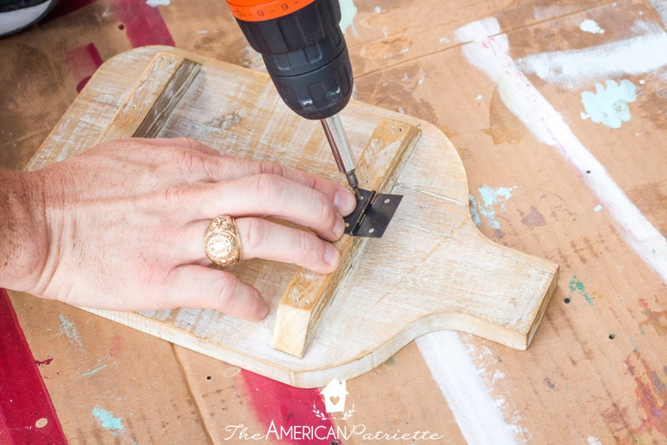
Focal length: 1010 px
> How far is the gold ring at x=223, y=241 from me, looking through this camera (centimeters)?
around 51.6 centimeters
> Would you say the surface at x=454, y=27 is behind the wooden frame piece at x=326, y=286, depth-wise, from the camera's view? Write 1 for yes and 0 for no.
1
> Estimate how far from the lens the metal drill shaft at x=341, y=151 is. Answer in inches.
around 20.4 inches
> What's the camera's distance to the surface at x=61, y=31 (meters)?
around 0.718 meters
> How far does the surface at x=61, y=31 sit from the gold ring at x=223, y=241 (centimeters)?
around 28.4 centimeters
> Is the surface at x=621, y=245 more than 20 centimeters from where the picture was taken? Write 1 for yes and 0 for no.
1
